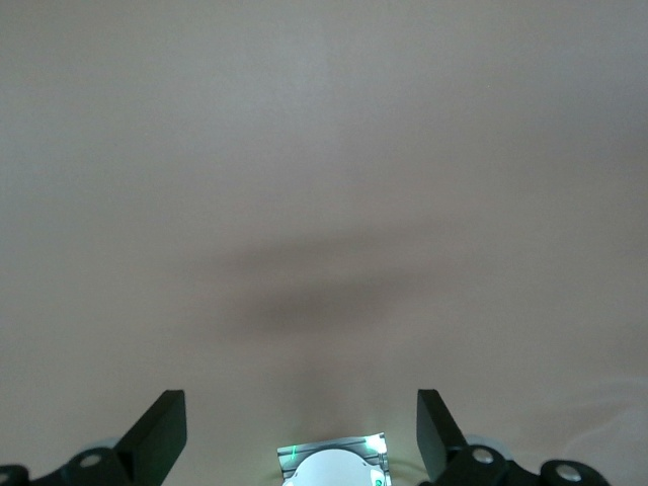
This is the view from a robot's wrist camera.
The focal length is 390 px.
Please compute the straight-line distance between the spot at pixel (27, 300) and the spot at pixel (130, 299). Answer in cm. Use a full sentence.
The distance from the spot at pixel (27, 300) to the spot at pixel (130, 299) is 15.8 cm.

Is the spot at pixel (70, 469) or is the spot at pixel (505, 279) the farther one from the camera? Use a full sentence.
Of the spot at pixel (70, 469) and the spot at pixel (505, 279), the one farther from the camera is the spot at pixel (505, 279).

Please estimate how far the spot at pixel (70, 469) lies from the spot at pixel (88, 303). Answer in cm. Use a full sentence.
As the crow flies, the spot at pixel (70, 469) to the spot at pixel (88, 303) is 60.0 cm.

